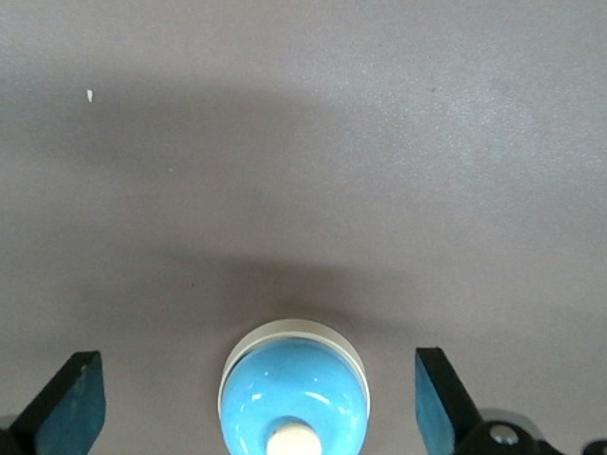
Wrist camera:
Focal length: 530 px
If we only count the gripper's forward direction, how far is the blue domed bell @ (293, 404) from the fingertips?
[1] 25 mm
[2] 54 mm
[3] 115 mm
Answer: [1]
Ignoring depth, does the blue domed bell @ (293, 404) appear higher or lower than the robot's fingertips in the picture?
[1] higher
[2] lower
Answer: [2]
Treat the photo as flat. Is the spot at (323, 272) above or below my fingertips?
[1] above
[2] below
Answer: [1]
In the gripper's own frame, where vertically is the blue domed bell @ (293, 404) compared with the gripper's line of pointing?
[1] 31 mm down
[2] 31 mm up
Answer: [1]
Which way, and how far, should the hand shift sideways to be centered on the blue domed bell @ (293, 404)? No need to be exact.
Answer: 11 mm to the right
